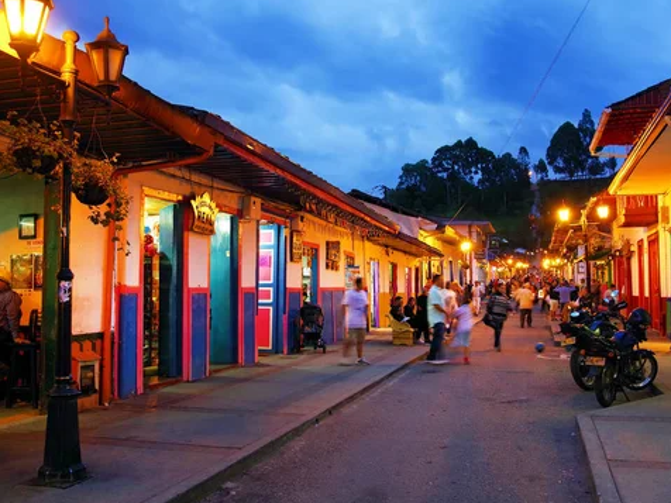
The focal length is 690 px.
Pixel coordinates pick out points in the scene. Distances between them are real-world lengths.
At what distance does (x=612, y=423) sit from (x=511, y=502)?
2.70 metres

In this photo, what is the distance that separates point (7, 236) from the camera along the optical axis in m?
9.61

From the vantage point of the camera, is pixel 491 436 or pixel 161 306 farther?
pixel 161 306

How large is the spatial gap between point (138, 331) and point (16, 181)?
8.50ft

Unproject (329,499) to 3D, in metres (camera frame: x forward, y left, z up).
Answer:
(5.54, 0.05, -1.98)

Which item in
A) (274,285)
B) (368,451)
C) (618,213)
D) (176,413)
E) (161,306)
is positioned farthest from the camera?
(618,213)

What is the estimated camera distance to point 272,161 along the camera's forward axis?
35.5 feet

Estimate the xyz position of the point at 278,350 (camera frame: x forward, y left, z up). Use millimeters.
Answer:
(15159, 1245, -2155)

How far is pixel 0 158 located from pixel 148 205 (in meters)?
5.54

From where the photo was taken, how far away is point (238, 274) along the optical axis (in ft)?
41.5

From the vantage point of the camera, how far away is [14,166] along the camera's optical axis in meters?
5.89

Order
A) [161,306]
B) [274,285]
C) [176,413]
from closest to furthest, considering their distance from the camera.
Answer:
[176,413], [161,306], [274,285]

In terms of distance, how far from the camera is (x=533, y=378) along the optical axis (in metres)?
12.1

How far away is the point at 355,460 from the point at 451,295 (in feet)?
27.5

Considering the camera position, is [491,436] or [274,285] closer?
[491,436]

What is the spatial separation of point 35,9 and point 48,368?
179 inches

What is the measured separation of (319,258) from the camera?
17878mm

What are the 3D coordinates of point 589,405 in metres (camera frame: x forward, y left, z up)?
(9.36, -3.47, -2.10)

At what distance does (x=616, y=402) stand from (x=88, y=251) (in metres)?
7.38

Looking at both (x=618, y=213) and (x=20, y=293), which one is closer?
(x=20, y=293)

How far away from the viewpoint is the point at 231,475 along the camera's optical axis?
6.16 m

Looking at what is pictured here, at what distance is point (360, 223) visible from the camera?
18.6 meters

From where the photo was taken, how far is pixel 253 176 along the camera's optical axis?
38.2 feet
